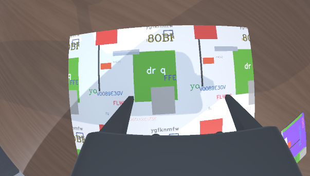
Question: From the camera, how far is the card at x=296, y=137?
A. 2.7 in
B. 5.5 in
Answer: B.

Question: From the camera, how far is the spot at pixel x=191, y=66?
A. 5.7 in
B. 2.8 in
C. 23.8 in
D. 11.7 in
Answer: A.

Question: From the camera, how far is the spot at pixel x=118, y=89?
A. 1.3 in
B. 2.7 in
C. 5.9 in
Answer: C.

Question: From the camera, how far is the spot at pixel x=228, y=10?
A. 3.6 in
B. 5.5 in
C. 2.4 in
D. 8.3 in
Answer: B.

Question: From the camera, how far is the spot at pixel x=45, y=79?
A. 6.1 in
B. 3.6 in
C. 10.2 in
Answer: A.

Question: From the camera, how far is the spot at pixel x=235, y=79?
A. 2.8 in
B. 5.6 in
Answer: B.

